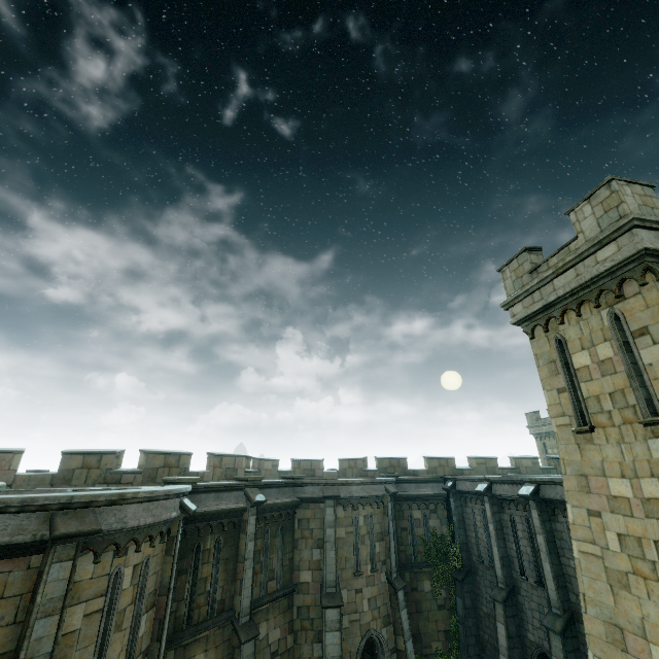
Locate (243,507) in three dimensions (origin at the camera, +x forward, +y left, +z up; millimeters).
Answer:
(13883, 3623, -7484)

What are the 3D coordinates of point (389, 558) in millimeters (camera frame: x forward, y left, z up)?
(17422, -3185, -12114)

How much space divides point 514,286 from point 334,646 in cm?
1644

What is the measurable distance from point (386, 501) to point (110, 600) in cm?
1395

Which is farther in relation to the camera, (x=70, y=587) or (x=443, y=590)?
(x=443, y=590)

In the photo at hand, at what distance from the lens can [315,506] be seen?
1681cm

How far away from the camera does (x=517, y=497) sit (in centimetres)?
1555

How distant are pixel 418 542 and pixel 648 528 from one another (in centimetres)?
1543

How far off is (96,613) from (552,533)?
15.8 meters

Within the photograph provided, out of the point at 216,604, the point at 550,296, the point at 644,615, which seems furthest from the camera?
the point at 216,604

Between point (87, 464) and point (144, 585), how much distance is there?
7791 mm

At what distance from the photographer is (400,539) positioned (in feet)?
63.3

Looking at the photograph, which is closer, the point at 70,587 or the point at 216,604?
the point at 70,587

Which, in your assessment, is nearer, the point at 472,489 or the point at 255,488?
the point at 255,488

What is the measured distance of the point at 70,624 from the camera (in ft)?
22.9

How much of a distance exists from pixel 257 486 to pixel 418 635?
12.3m

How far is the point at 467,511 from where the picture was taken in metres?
19.2

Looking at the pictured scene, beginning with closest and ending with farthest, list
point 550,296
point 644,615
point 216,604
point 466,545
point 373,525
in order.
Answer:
1. point 644,615
2. point 550,296
3. point 216,604
4. point 373,525
5. point 466,545

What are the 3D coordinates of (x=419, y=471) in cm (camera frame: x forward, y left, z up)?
(2453, -671, -1054)

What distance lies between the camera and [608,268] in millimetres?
7633

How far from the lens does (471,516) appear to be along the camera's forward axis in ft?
61.9

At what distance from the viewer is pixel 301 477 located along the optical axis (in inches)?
679

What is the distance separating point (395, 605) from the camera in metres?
16.5
